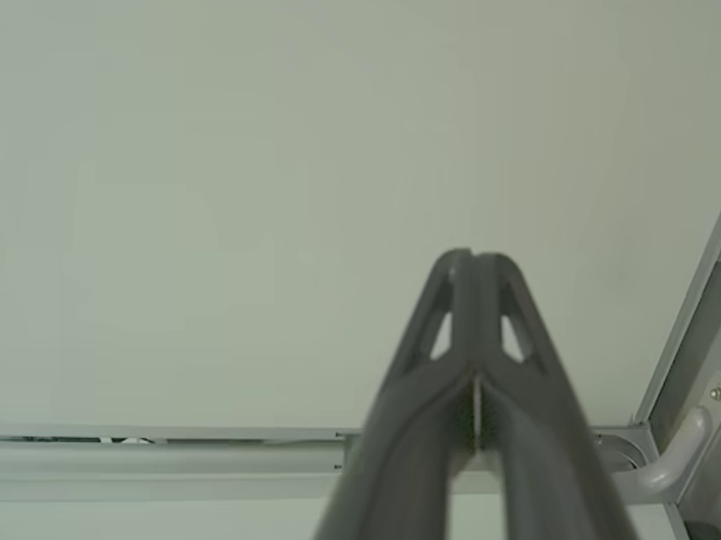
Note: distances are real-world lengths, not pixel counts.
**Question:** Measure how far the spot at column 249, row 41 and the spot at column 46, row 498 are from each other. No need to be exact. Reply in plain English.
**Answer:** Around 544mm, point to point.

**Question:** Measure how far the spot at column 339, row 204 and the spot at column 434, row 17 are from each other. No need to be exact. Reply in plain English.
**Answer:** Around 225mm, point to point.

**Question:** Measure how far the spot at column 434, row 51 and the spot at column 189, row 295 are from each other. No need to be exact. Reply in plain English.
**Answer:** Around 391mm, point to point.

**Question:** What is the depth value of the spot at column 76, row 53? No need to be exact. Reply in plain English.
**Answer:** Somewhere near 633mm.

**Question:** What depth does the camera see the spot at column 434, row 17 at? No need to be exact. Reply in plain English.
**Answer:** About 610mm from the camera.

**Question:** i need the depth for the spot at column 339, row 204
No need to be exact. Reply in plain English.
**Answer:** I'd estimate 738mm.

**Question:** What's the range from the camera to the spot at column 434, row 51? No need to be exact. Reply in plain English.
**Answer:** Maybe 630mm.

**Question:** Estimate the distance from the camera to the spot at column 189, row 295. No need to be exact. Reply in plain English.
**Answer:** Depth: 804mm.

